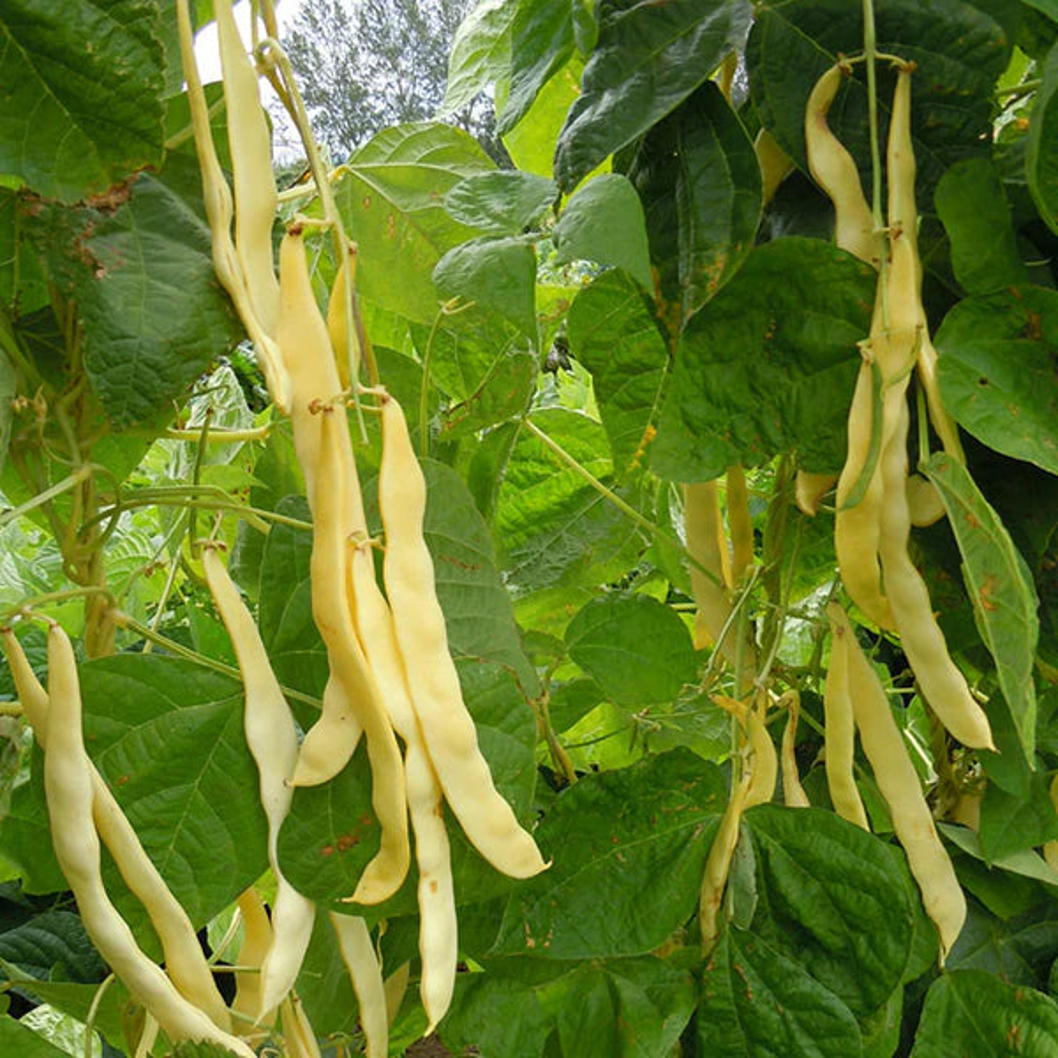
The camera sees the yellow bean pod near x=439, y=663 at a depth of 59.5 centimeters.
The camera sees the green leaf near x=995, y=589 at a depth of 64.1 centimeters.
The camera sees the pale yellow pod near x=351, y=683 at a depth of 58.6 centimeters.
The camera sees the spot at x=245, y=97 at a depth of 59.3 centimeters.
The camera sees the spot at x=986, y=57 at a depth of 67.7 centimeters.
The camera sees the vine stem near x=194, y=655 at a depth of 64.0 centimeters.
